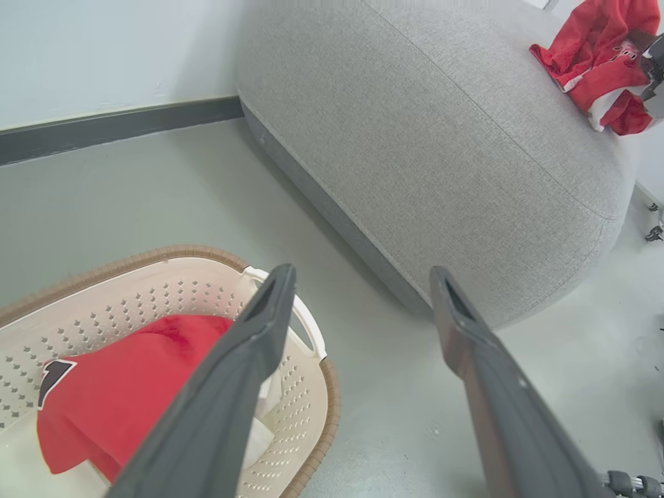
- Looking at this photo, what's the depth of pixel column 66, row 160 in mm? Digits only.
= 481
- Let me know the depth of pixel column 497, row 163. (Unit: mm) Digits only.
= 329
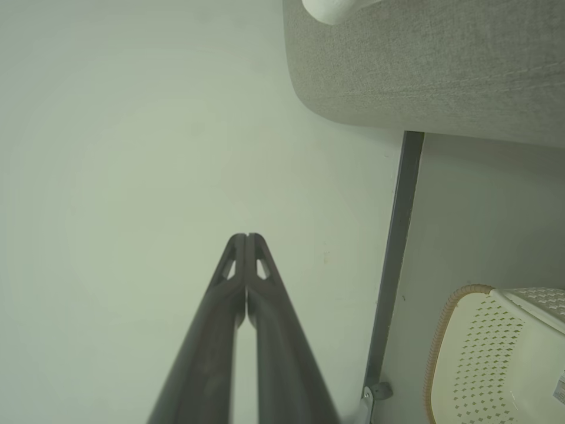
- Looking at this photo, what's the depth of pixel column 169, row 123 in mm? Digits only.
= 517
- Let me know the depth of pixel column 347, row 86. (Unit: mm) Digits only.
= 291
